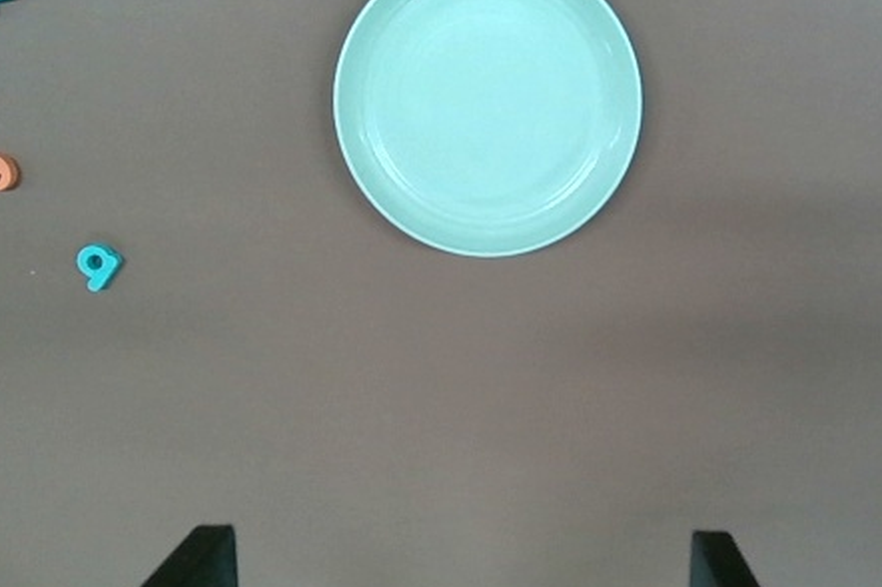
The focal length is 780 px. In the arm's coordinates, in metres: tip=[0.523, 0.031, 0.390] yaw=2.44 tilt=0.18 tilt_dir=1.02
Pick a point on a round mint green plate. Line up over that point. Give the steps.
Round mint green plate: pixel (487, 78)
Spot straight below the gripper: (484, 191)
Error right in the image ≈ 0.004 m
Error up in the image ≈ 0.076 m
Image right, in the arm's axes = (cos(yaw), sin(yaw)) = (cos(2.44), sin(2.44)) = (-0.764, 0.645)
Image up, in the arm's axes = (-sin(yaw), cos(yaw)) = (-0.645, -0.764)
Move = error right × image right + error up × image up = 0.004 × (-0.764, 0.645) + 0.076 × (-0.645, -0.764) = (-0.052, -0.055) m
New position = tip + move = (0.523, 0.031) + (-0.052, -0.055) = (0.471, -0.024) m
Length of the move = √((-0.052)² + (-0.055)²) = 0.076 m
Lined up already (within 0.02 m)? 0.076 ≥ 0.02, so no
